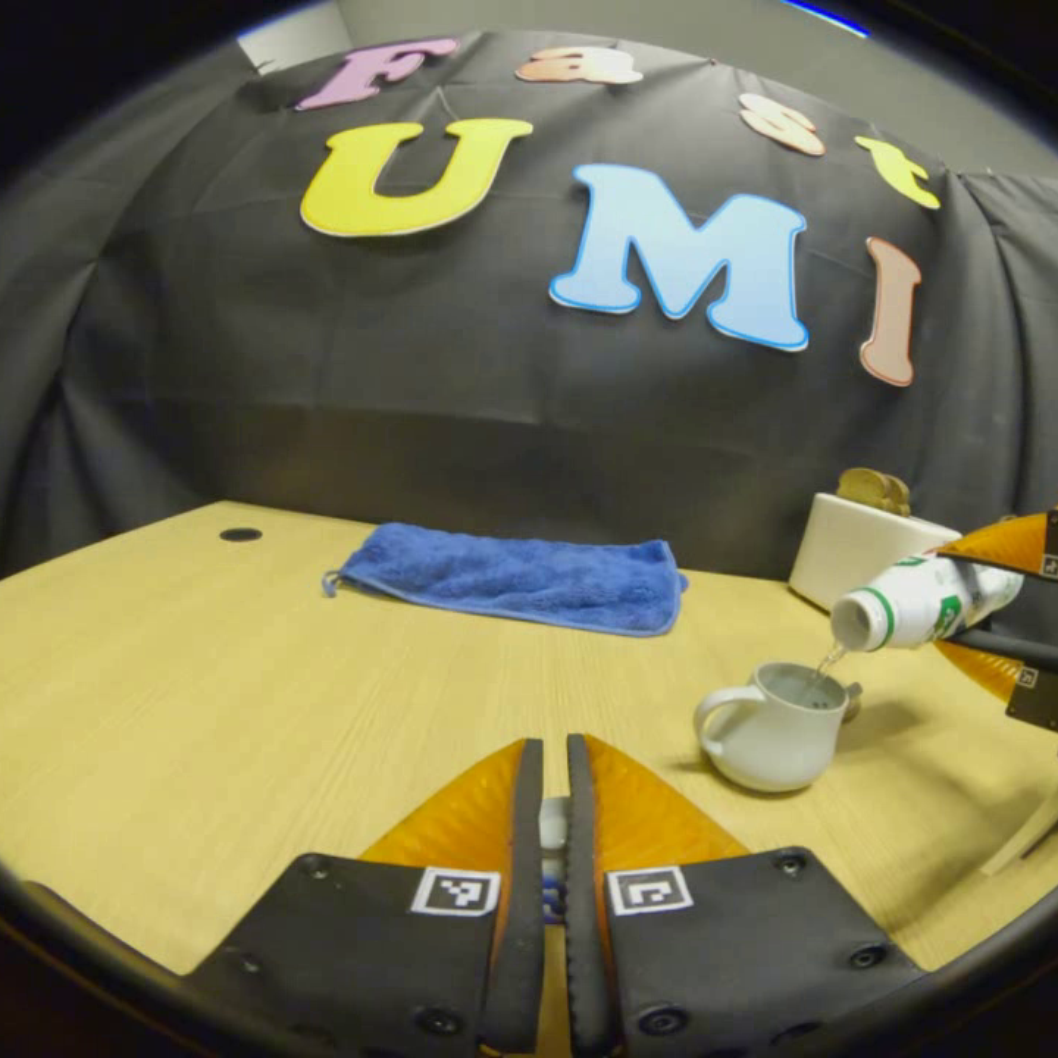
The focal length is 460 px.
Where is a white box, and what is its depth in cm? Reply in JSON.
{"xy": [861, 551], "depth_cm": 52.5}
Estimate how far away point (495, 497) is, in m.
0.665
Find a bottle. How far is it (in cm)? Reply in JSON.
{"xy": [917, 603], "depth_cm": 21.4}
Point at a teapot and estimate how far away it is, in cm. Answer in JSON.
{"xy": [773, 725], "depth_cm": 22.7}
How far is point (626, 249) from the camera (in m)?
0.568
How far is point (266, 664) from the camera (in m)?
0.284
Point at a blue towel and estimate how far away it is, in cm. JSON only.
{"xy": [516, 581], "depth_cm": 48.2}
